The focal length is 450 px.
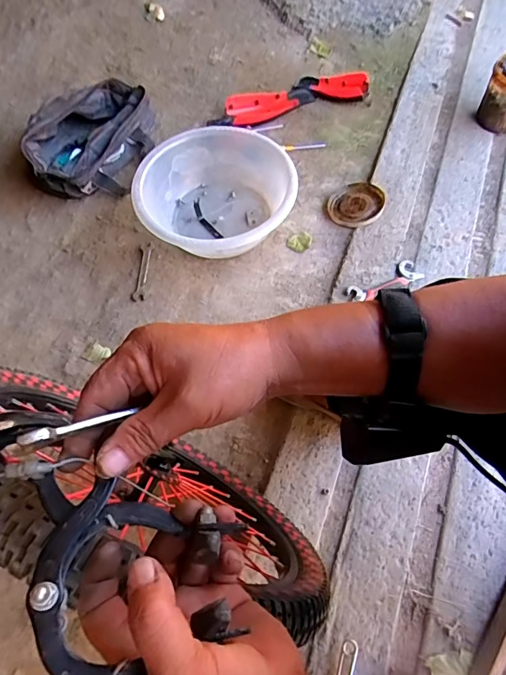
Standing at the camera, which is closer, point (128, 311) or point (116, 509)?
point (116, 509)

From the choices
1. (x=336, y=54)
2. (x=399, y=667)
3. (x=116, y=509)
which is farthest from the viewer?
(x=336, y=54)

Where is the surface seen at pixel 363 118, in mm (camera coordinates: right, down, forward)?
(285, -554, 1185)

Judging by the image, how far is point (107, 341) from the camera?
93.7cm

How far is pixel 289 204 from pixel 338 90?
1.607 feet

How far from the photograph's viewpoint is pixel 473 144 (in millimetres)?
1078

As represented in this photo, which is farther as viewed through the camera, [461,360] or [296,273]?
[296,273]

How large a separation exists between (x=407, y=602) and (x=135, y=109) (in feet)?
3.910

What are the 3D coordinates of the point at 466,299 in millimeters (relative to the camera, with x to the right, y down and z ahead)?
(136, -24, 282)

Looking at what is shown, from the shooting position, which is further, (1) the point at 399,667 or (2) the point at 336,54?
(2) the point at 336,54

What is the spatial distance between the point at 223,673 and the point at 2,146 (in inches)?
52.75

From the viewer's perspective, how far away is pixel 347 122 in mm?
1191

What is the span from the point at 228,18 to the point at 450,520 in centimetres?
153.0

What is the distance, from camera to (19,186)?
114.7cm

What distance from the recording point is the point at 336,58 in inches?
51.52

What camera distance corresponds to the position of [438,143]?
1083 mm

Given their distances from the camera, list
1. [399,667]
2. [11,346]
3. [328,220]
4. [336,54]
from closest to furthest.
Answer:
1. [399,667]
2. [11,346]
3. [328,220]
4. [336,54]

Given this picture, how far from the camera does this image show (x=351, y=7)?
4.437 ft

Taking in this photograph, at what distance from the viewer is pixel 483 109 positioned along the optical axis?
106.0 centimetres

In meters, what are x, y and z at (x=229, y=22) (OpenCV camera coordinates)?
(-0.065, -0.935, 1.437)

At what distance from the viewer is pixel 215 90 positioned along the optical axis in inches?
51.57

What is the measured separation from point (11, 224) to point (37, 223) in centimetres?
5.7

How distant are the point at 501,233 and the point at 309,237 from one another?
413mm
